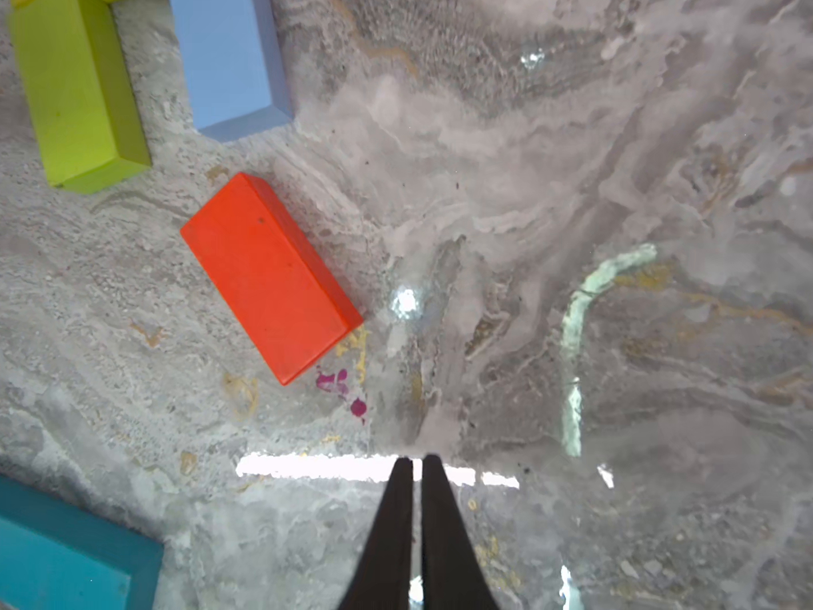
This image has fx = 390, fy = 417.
1. Now find how far the red block at (268, 278) is from the teal block at (36, 542).
A: 5.1 inches
B: 3.5 inches
C: 7.3 inches
A
2. How wide is the red block at (268, 278), so I know how far to open the claw?
A: 1.3 inches
B: 1.9 inches
A
3. how long is the red block at (268, 278) actually, not in the image
A: 1.6 inches
B: 1.1 inches
C: 0.8 inches
D: 2.3 inches
D
